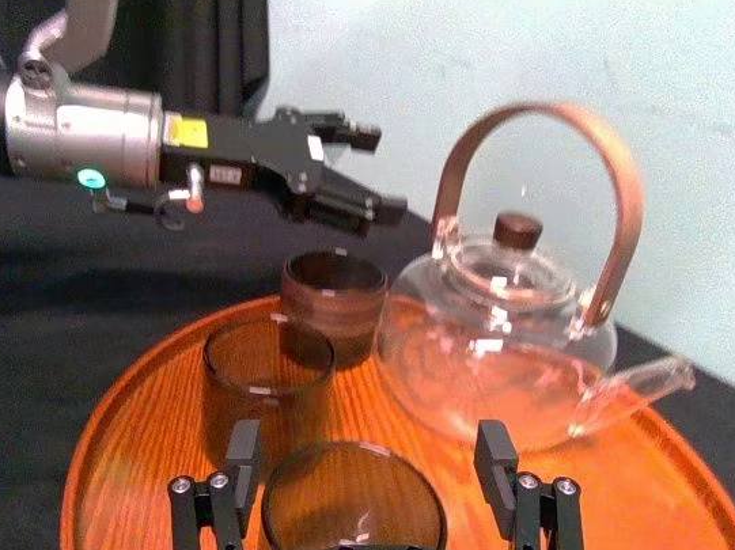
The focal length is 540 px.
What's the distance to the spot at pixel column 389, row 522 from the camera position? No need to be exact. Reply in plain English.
The spot at pixel column 389, row 522 lies at roughly 21 cm from the camera.
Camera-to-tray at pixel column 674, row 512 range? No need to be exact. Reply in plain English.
Along the camera's viewing axis, the tray at pixel column 674, row 512 is 29 cm out.
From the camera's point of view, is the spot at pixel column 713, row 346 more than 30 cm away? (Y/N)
Y
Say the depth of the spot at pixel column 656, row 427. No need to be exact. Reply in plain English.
Relative to the camera, the spot at pixel column 656, row 427 sits at a depth of 34 cm.
